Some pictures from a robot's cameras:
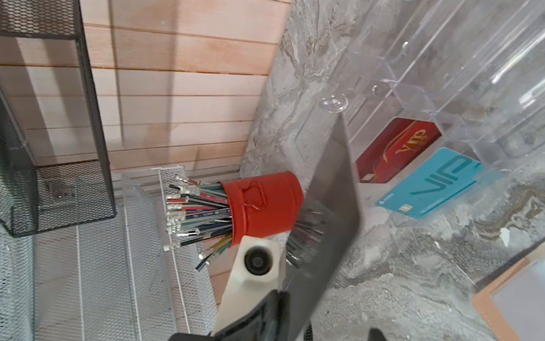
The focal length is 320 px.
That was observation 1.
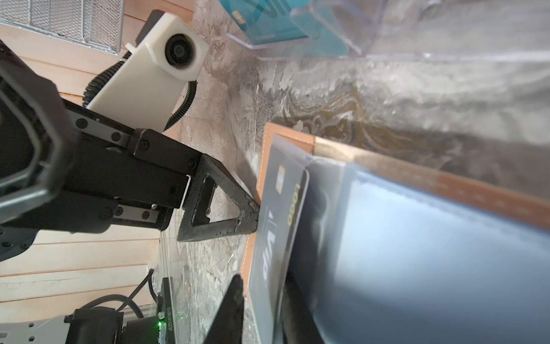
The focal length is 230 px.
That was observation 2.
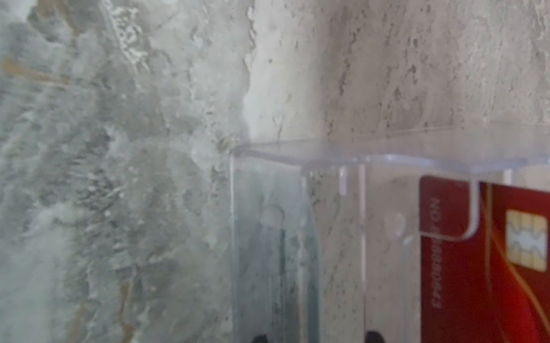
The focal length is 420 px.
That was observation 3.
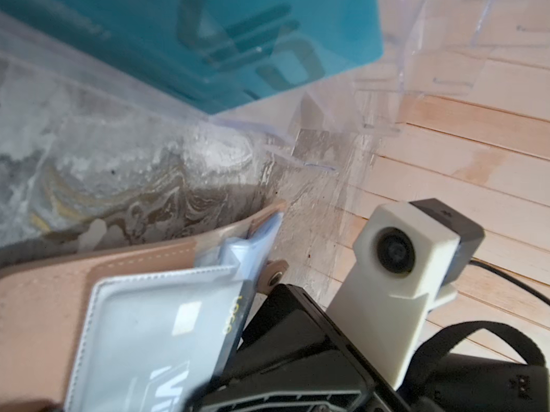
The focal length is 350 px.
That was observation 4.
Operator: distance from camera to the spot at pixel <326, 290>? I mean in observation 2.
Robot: ~8.3 cm
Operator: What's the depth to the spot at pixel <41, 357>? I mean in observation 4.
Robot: ~7.6 cm
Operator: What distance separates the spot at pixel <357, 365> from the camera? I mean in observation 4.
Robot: ~16.0 cm
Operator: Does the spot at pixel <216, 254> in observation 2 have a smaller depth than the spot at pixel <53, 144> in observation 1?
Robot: yep
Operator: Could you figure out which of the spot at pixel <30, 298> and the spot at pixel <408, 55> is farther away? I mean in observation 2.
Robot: the spot at pixel <30, 298>
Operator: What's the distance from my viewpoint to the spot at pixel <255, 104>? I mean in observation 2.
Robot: ~16.8 cm
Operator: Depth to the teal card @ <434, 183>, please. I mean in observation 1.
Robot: ~23.1 cm
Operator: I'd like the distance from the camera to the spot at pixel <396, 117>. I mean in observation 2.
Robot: ~7.5 cm
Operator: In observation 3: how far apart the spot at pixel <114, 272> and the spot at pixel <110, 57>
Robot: ~4.7 cm
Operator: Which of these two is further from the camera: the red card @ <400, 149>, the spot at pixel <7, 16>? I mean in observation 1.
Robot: the spot at pixel <7, 16>
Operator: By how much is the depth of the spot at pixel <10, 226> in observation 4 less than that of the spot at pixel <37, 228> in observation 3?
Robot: 3.4 cm
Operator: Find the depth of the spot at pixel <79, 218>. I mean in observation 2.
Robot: ~12.9 cm
